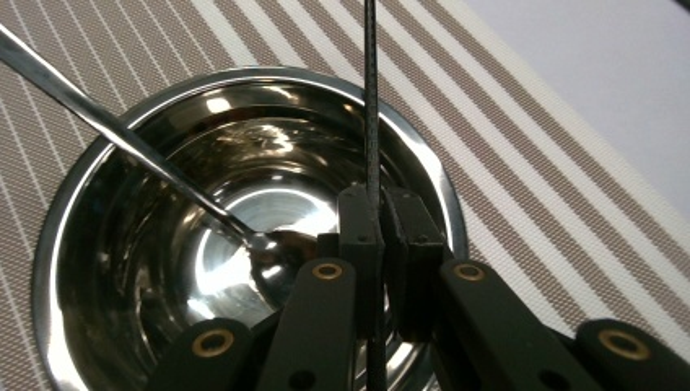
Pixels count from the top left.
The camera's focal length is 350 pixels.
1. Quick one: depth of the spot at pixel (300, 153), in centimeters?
It's about 16.2cm away.
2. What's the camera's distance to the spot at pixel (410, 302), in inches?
The camera is 3.0in from the spot at pixel (410, 302).
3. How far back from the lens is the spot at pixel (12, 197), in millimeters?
Its depth is about 167mm.
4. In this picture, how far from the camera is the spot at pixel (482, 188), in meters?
Its depth is about 0.185m.
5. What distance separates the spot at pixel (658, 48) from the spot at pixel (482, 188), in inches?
About 6.7in apart.
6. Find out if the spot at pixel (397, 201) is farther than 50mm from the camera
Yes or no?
Yes.
